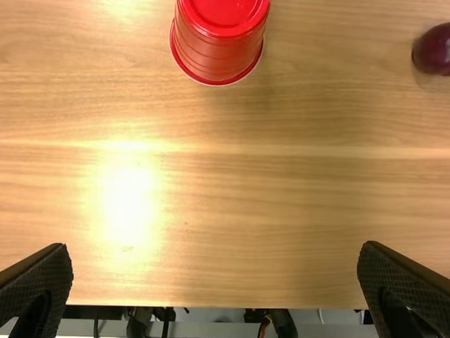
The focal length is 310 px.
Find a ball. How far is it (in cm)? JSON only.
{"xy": [437, 48], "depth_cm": 28.8}
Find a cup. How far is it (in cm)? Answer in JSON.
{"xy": [221, 22], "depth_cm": 20.5}
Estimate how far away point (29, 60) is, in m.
0.307
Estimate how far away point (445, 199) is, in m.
0.339
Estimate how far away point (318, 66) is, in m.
0.320
